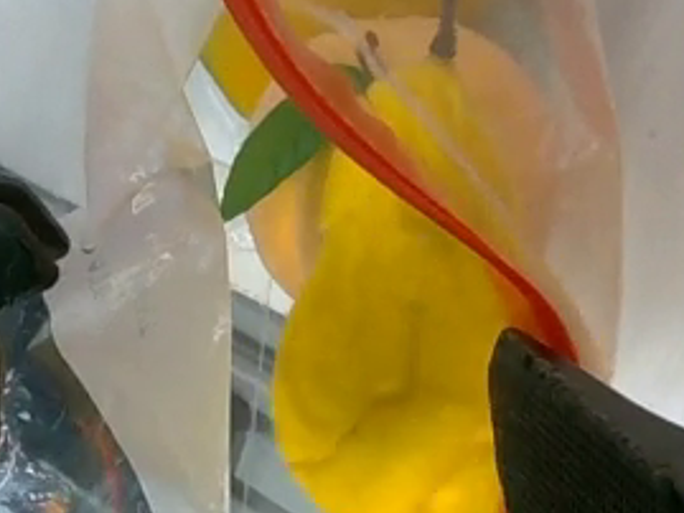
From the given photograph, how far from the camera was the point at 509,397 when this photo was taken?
0.142 m

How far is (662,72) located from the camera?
28.8 centimetres

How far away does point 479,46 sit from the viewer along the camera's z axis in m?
0.294

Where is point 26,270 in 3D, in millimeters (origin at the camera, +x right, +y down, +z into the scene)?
(-45, 2, 138)

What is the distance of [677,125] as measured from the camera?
0.941ft

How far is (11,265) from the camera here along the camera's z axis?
136mm

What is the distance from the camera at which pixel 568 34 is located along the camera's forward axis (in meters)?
0.299

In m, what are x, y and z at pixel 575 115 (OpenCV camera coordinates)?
(0.067, -0.041, 0.298)

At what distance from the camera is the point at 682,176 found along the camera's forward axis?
0.287 meters

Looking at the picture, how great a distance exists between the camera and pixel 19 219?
13.9 centimetres

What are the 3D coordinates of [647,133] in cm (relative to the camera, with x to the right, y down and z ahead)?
(8.5, -3.4, 29.1)

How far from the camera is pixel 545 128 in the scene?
298 millimetres
